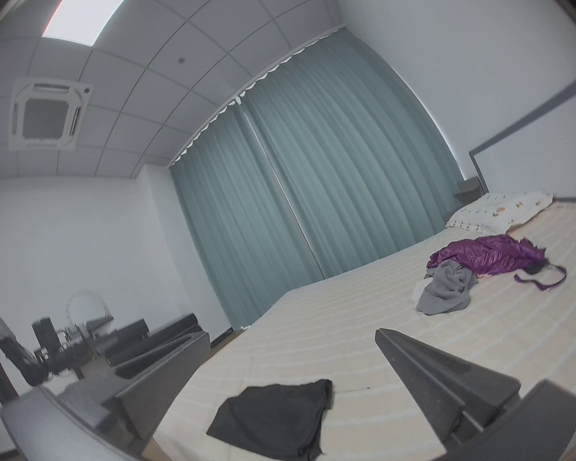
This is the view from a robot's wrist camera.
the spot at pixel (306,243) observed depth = 1903 mm.
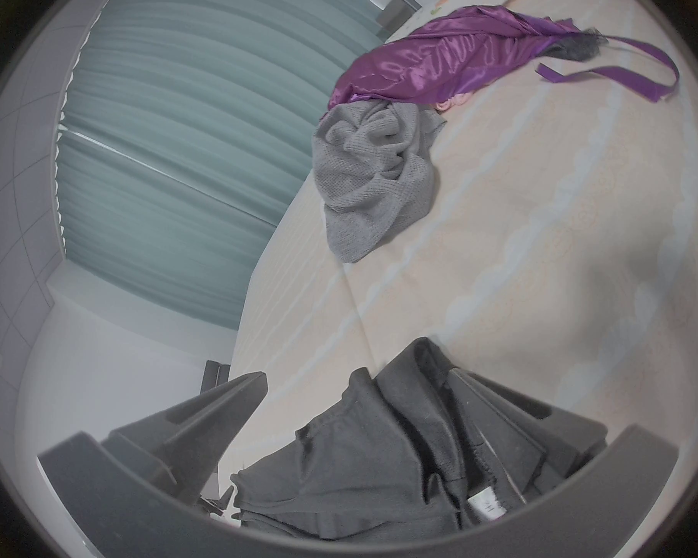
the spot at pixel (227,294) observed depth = 1883 mm.
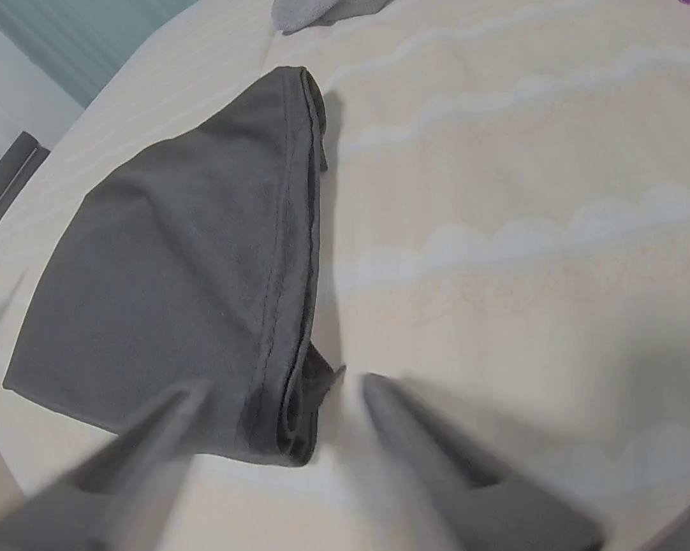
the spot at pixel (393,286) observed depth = 129 mm.
